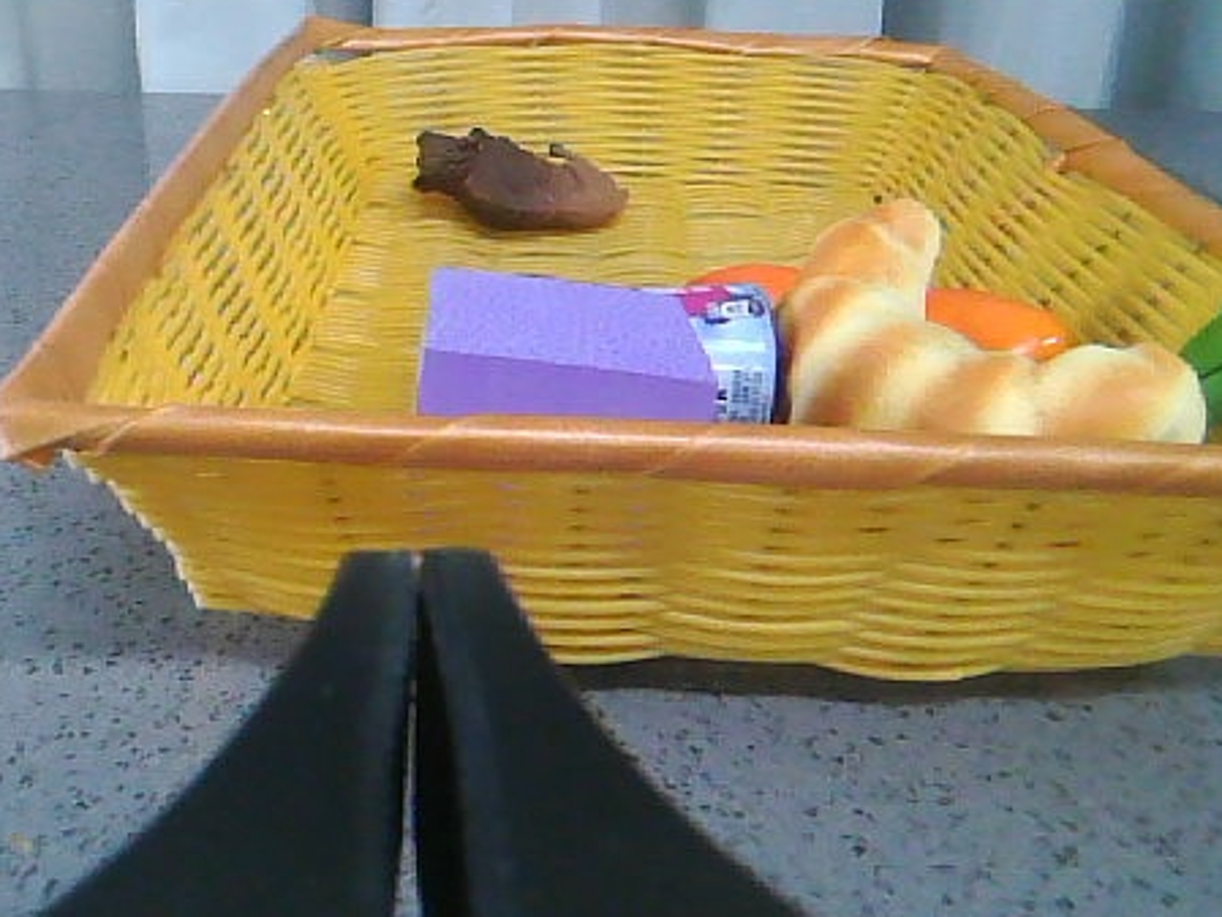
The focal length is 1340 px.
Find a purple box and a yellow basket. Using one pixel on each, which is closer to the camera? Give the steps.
Purple box: at (518, 341), depth ≈ 28.1 cm
Yellow basket: at (227, 365), depth ≈ 35.1 cm
Compare the depths: 28.1 < 35.1
Closer to the camera: purple box
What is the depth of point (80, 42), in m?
0.771
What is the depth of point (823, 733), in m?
0.277
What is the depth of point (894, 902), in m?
0.240
